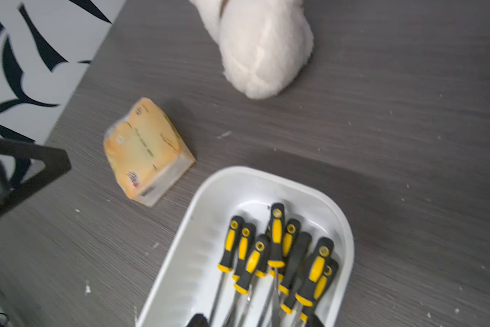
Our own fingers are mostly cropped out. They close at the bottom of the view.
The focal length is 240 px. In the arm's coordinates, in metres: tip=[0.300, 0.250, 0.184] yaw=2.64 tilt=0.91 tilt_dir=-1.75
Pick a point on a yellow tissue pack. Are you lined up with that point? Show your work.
Yellow tissue pack: at (147, 152)
Going straight down, the gripper lands at: (323, 306)
Offset right in the picture ≈ -0.214 m
Offset up in the picture ≈ 0.177 m
Picture right, in the arm's axes = (cos(yaw), sin(yaw)) = (cos(2.64), sin(2.64)) = (-0.877, 0.481)
Picture up, in the arm's axes = (-sin(yaw), cos(yaw)) = (-0.481, -0.877)
Move = offset right × picture right + offset up × picture up = -0.214 × (-0.877, 0.481) + 0.177 × (-0.481, -0.877) = (0.103, -0.258) m
Goal = tip + move = (0.300, 0.250) + (0.103, -0.258) = (0.403, -0.008) m
Distance to move = √(0.103² + (-0.258)²) = 0.278 m
Lined up (within 0.02 m)? 0.278 ≥ 0.02, so no
